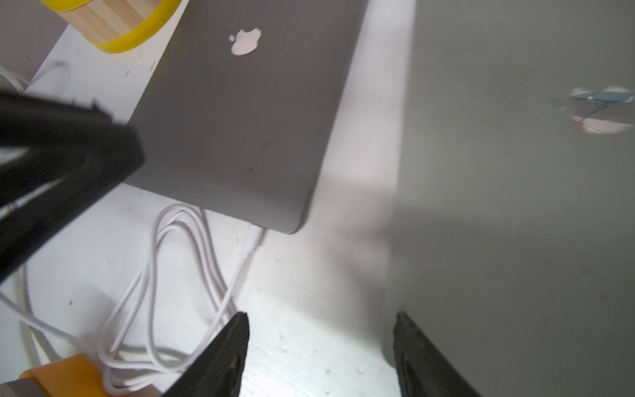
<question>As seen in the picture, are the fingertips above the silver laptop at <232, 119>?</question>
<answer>no</answer>
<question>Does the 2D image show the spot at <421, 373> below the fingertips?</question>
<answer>yes</answer>
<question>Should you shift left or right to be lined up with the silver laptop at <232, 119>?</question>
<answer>left</answer>
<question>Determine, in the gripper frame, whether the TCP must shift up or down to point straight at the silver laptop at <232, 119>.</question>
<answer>up</answer>
